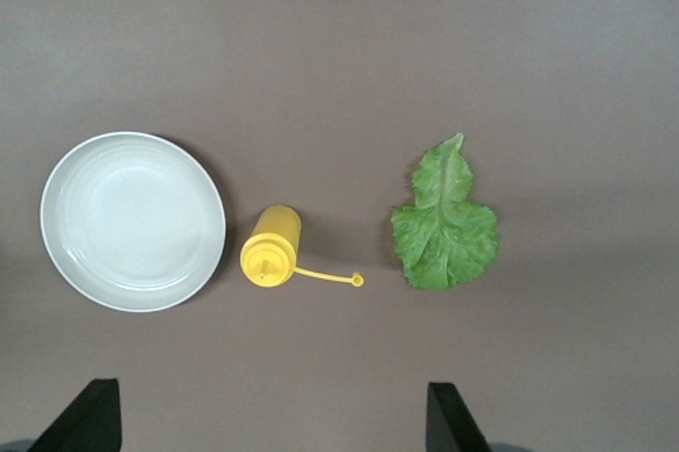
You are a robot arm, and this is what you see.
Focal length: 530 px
Prompt: Suppose a caption reads 'the yellow squeeze bottle at pixel (x=269, y=255) appears on the right side of the lettuce leaf'. Is the caption correct? Return JSON.
Response: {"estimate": "no"}

Prompt: Splitting the picture with one vertical line so the lettuce leaf and the yellow squeeze bottle at pixel (x=269, y=255) land on different sides, which side gets the lettuce leaf: right or left? Return JSON.
Response: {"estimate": "right"}

